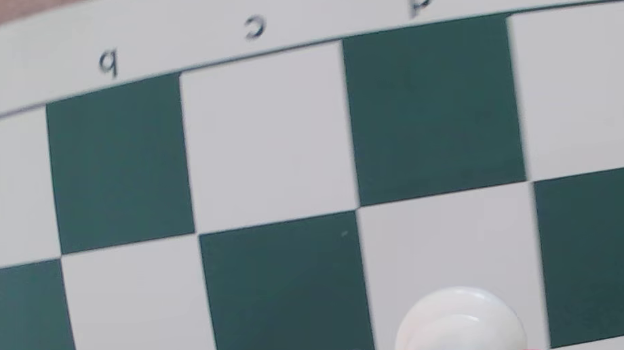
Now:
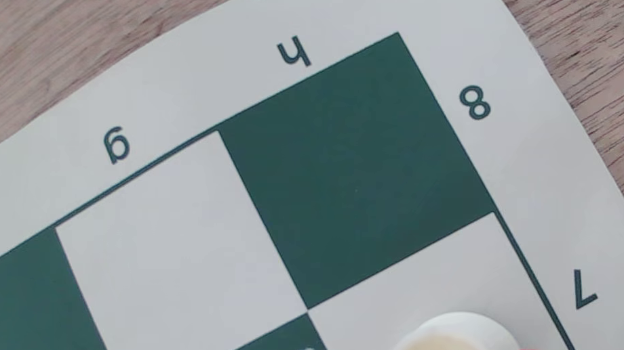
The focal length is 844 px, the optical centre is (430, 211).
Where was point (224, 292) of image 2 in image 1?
out of view
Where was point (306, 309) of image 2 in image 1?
out of view
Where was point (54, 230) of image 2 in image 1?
out of view
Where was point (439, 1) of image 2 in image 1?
out of view
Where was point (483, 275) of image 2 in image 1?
out of view
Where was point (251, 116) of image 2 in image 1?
out of view
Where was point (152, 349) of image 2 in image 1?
out of view
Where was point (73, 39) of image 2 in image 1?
out of view
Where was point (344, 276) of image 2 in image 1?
out of view
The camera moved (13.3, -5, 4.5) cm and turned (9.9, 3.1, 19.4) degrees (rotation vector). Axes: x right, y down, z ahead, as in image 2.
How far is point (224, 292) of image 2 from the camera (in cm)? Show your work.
Same point in image 1: out of view, so can't triangulate
Depth by eye: about 14.3 cm
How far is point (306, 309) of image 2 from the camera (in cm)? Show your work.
Same point in image 1: out of view, so can't triangulate
Depth by eye: about 14.3 cm
